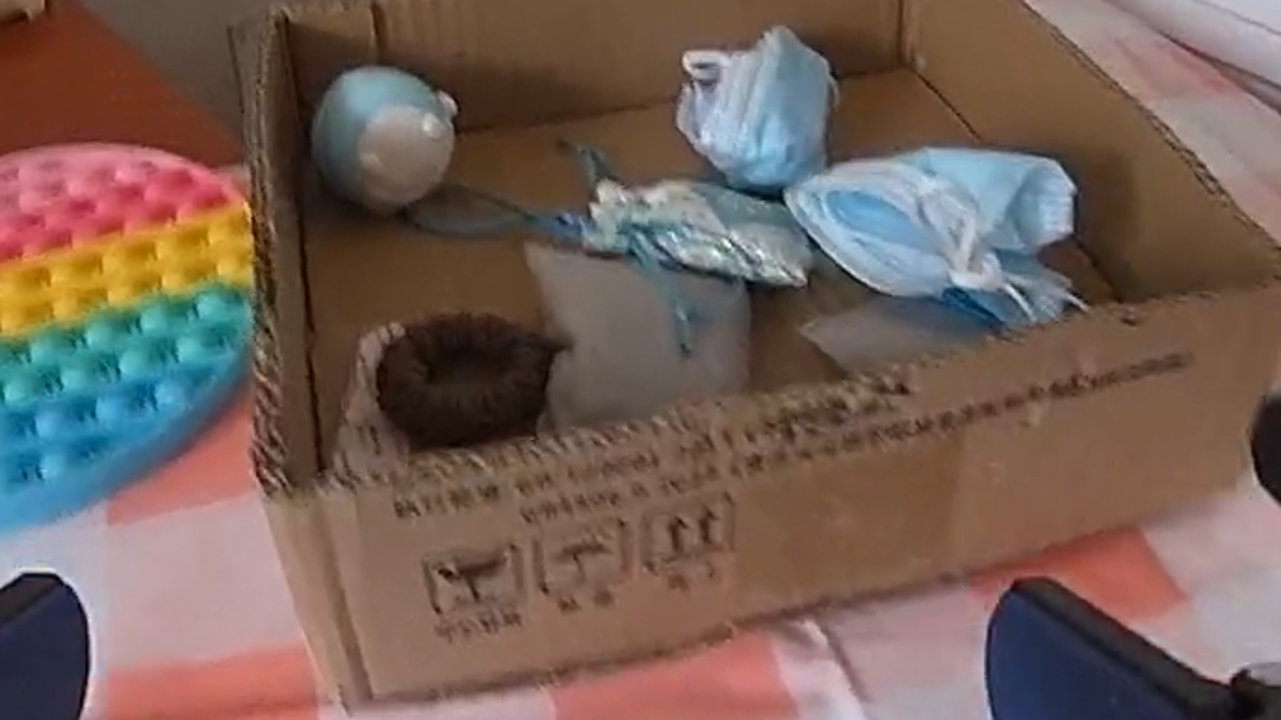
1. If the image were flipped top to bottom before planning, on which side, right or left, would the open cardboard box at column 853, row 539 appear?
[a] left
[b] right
b
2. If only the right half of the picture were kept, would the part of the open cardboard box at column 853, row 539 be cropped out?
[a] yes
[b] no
b
